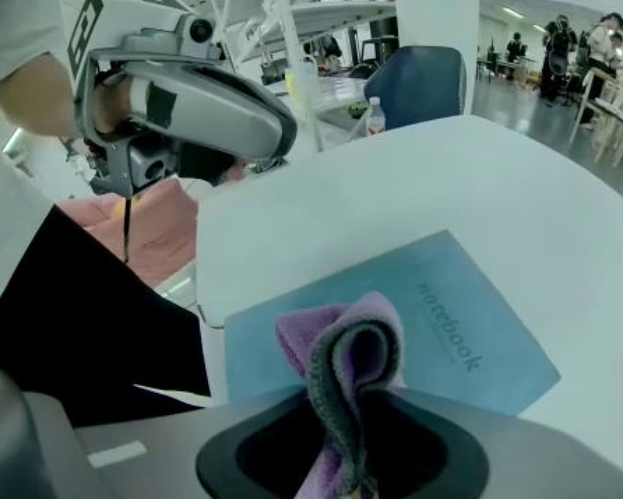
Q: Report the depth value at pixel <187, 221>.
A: I'd say 94.5 centimetres.
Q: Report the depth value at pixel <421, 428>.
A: I'd say 5.0 centimetres.
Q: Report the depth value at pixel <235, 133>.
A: I'd say 10.4 centimetres.
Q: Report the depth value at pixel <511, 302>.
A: I'd say 11.7 centimetres.
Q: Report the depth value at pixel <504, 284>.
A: I'd say 12.9 centimetres.
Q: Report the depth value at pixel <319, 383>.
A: I'd say 7.6 centimetres.
